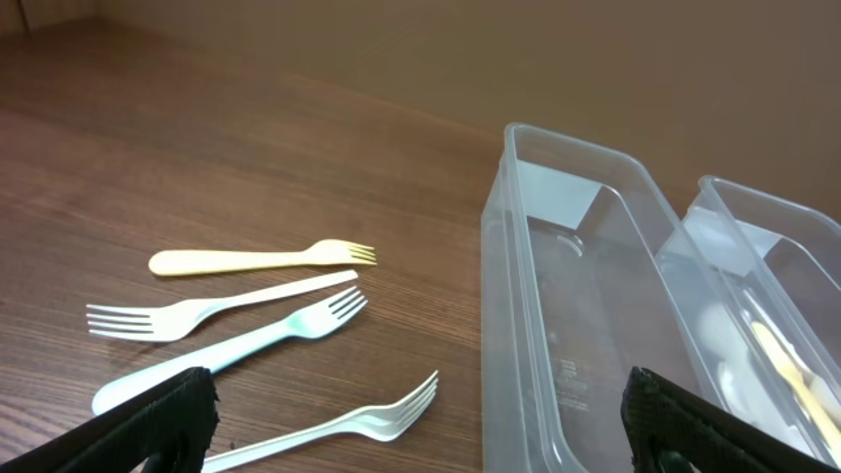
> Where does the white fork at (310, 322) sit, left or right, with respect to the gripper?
left
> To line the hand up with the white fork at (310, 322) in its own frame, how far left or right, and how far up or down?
2.9 in to the left and 4.1 in down
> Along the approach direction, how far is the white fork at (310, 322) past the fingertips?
6.3 in
